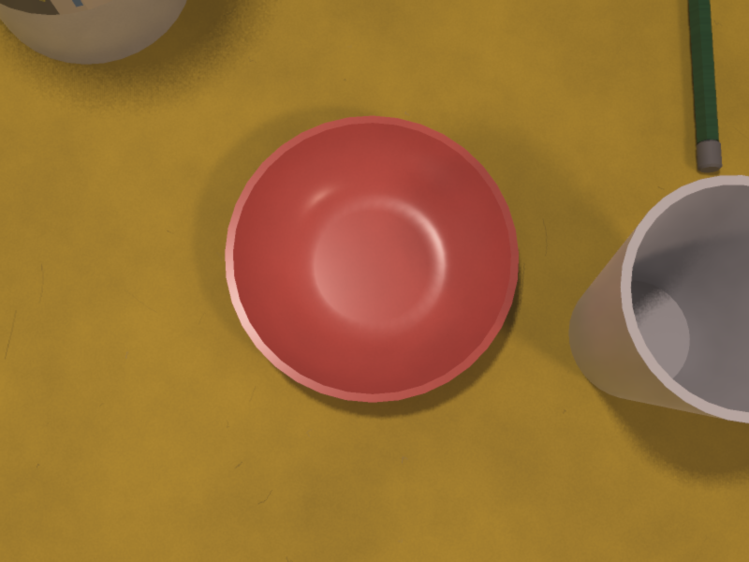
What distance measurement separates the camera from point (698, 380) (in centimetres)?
29.0

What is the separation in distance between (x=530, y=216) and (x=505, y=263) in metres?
0.037

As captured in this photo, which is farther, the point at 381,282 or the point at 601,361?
the point at 381,282

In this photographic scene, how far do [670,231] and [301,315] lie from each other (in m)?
0.141

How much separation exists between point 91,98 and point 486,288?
0.185 metres

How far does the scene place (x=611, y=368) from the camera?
263 mm

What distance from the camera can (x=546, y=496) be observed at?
30.4 centimetres

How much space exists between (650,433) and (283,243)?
0.166m

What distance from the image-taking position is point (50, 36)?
0.313 m

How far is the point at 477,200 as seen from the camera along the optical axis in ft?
1.013

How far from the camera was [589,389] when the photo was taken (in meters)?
0.313

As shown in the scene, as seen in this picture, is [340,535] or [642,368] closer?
[642,368]

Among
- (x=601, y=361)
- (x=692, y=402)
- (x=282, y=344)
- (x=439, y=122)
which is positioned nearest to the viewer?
(x=692, y=402)

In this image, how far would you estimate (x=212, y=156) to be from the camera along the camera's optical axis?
12.91 inches

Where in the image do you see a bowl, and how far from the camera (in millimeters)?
[372,258], 317 millimeters

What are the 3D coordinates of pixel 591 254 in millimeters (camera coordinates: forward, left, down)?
(324, -90, -11)

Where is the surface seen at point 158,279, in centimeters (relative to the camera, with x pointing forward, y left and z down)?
(31.7, 8.8, -0.1)

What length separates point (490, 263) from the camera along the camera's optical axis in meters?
0.306
